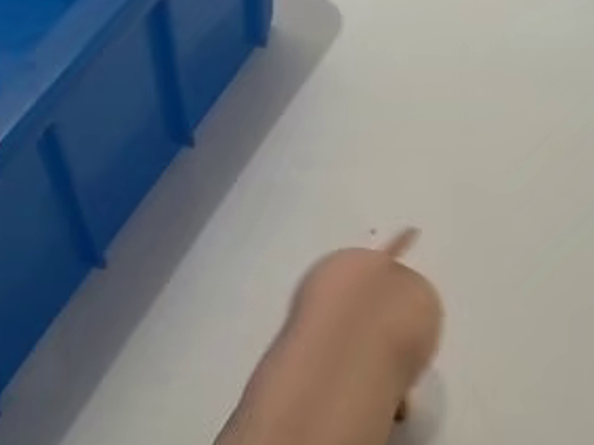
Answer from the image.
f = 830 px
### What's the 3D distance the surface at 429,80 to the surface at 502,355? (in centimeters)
9.6 centimeters

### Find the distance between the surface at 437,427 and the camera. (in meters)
0.191 meters

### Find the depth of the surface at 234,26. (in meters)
0.245 meters

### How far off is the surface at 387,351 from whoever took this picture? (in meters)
0.153 meters

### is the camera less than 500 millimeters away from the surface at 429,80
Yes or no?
Yes

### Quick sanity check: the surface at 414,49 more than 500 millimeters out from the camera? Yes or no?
No

